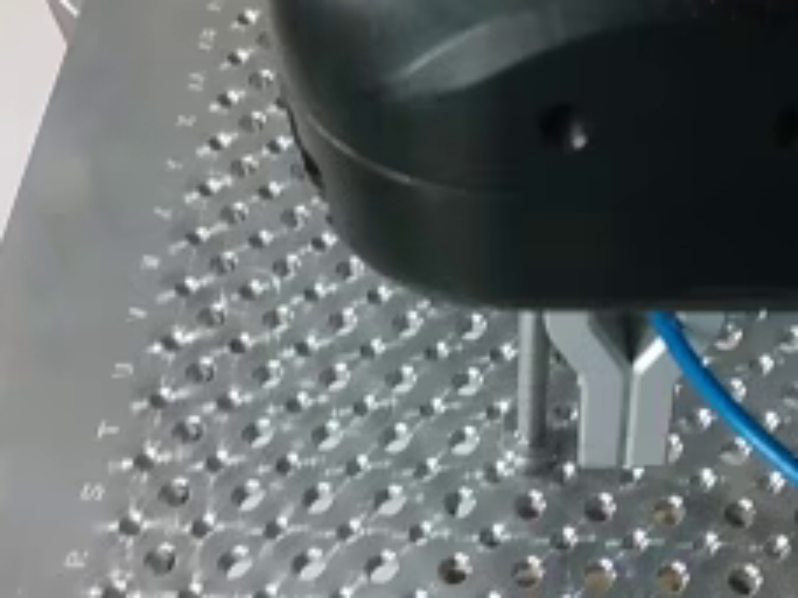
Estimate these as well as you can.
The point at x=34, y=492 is 0.0in above the table.
